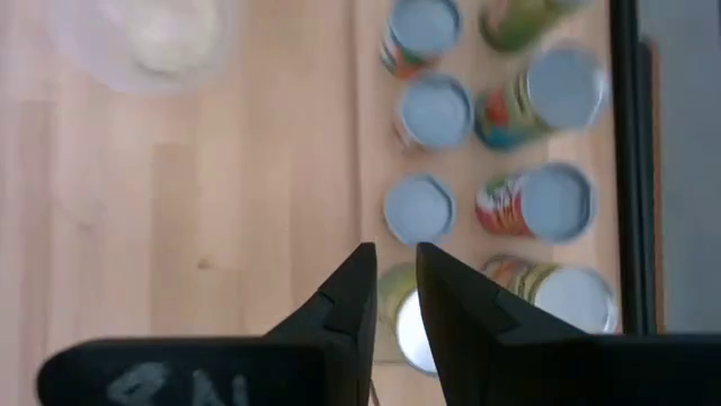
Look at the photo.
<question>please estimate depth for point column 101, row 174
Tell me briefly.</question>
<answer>Somewhere near 36.6 centimeters.</answer>
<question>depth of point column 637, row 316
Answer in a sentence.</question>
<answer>The camera is 40.6 centimeters from point column 637, row 316.</answer>
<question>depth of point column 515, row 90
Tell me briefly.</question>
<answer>Looks like 28.5 centimeters.</answer>
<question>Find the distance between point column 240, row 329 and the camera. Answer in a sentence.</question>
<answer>It's 37.4 centimeters away.</answer>
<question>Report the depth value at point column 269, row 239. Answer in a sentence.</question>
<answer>I'd say 38.2 centimeters.</answer>
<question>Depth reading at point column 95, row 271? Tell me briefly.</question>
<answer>Estimated at 36.1 centimeters.</answer>
